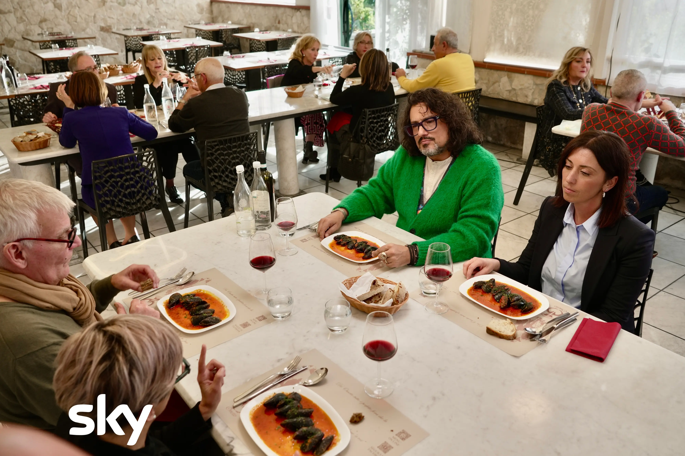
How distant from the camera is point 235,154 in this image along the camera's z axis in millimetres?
3828

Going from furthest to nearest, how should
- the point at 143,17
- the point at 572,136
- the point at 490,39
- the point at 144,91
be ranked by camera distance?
1. the point at 143,17
2. the point at 490,39
3. the point at 144,91
4. the point at 572,136

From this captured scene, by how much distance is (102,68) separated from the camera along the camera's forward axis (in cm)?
609

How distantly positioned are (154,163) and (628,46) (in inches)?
181

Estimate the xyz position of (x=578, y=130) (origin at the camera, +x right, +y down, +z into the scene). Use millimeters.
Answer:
(1843, -762, 4062)

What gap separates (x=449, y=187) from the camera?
2303 millimetres

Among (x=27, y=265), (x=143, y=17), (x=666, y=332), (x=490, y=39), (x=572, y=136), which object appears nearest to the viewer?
(x=27, y=265)

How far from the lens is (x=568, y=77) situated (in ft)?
15.1

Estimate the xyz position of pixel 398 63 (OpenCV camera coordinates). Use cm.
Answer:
(83, -247, 779)

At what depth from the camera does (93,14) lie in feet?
35.0

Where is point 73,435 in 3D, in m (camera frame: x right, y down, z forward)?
(-0.58, 0.44, 1.11)

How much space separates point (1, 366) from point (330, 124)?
13.2 ft

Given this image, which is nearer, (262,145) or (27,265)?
(27,265)

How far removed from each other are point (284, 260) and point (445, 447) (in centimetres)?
105

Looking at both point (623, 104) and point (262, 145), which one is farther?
point (262, 145)

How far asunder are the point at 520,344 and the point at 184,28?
1186 cm

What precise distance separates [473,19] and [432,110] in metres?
4.69

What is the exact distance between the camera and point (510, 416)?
1.29m

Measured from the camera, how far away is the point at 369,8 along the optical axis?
331 inches

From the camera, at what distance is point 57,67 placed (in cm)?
773

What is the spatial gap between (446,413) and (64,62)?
8.49 metres

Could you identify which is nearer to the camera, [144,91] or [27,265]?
[27,265]

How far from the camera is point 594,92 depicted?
4789mm
